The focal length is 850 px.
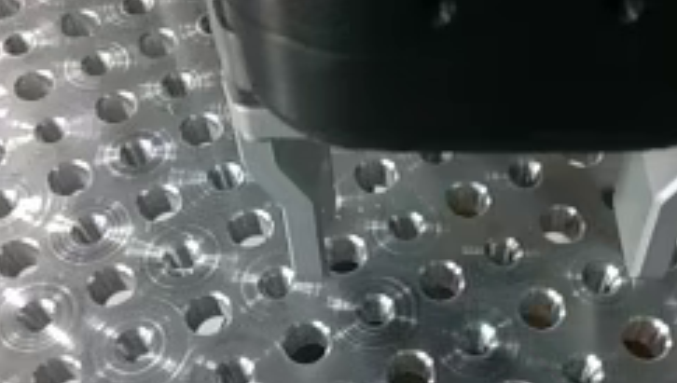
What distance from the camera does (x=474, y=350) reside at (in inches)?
6.15

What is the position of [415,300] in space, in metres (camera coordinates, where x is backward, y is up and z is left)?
(-0.163, -0.021, -0.015)

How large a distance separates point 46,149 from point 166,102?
2.7 cm

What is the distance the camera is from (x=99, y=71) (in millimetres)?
202

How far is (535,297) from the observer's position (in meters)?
0.16

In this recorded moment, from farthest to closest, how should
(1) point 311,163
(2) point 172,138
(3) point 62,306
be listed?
(2) point 172,138, (3) point 62,306, (1) point 311,163

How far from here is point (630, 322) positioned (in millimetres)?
157

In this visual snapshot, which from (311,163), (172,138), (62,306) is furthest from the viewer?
(172,138)

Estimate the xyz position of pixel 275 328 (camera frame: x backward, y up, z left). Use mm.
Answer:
(-162, -26, 12)

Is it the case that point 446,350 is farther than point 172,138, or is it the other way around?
point 172,138

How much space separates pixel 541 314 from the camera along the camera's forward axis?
0.16 metres

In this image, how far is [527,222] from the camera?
0.560ft

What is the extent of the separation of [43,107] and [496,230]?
10.4 cm

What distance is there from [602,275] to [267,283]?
2.62 inches

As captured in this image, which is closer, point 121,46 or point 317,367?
point 317,367

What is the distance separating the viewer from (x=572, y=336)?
0.16m

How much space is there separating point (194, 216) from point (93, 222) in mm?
20

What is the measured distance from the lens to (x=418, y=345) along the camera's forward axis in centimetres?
15.7

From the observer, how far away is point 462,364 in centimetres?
15.5

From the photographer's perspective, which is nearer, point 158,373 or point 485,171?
point 158,373

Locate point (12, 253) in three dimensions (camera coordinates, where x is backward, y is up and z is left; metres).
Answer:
(-0.176, -0.012, 0.064)

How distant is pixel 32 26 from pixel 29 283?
70 millimetres

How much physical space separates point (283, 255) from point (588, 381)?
0.208 ft
